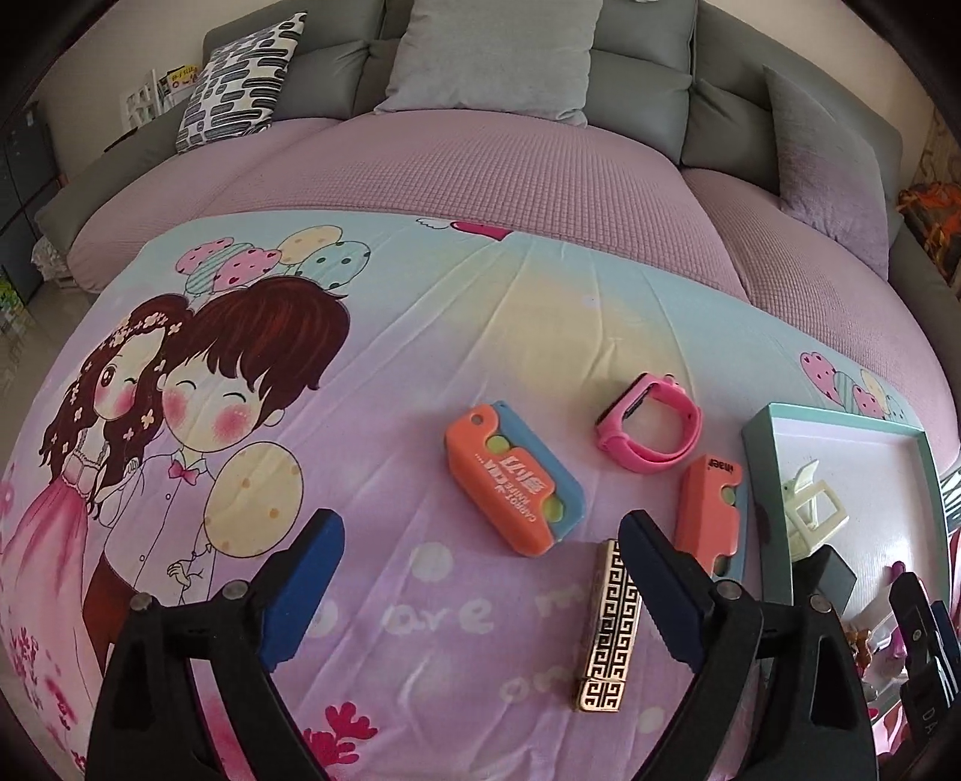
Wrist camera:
**For a time-of-flight sensor at the lens, would the pink watch or the gold patterned lighter return its echo earlier? Answer the pink watch or the gold patterned lighter.**
the gold patterned lighter

**Would the centre of the photo get closer to the pink watch if the pink watch were nudged slightly rightward?**
no

**Which half of the picture would contain the pink watch, left or right, after a flip that keeps the left and right edges where they are?**
right

**With image rows numbered from the top starting at zero, is the row number of the pink watch smaller than that of the gold patterned lighter?**
yes

